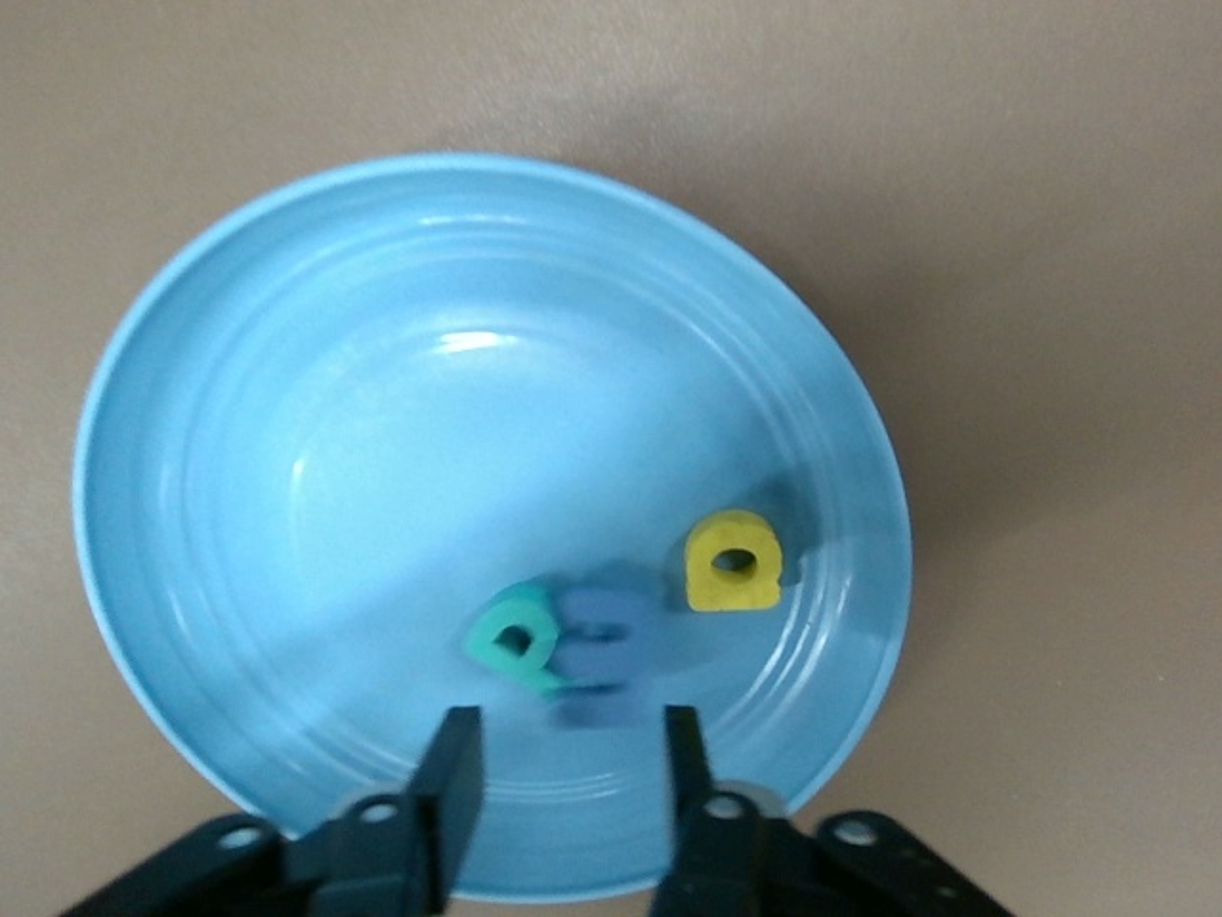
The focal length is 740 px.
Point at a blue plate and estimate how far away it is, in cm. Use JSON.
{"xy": [426, 383], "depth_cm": 17.8}
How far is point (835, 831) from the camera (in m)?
0.108
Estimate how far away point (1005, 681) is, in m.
0.202
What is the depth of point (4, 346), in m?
0.184
